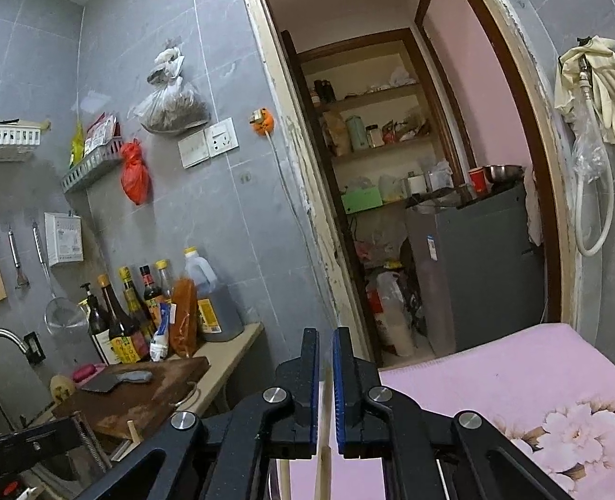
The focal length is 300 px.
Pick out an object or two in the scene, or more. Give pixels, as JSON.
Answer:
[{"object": "wooden chopstick", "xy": [325, 417]}]

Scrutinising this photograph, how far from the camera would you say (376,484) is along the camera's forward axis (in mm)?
217

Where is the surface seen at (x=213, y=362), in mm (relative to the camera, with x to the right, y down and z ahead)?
(-213, 250, 602)

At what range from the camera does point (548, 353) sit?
28.3cm

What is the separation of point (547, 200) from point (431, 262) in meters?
0.588

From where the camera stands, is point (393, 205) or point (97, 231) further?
point (393, 205)

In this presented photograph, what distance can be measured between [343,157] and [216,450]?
6.574ft

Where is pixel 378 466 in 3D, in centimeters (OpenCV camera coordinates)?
(7.3, 22.7, 24.2)

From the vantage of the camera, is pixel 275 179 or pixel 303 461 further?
pixel 275 179

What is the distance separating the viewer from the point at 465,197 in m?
1.091

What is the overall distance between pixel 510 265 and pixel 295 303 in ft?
2.881

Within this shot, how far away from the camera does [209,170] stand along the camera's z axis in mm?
732

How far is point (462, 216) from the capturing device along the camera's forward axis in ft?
3.213

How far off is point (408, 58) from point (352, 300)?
183.7 centimetres

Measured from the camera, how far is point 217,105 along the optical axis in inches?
27.44

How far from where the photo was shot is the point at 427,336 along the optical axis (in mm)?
1553

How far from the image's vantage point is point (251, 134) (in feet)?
2.295

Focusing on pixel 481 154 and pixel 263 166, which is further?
pixel 481 154
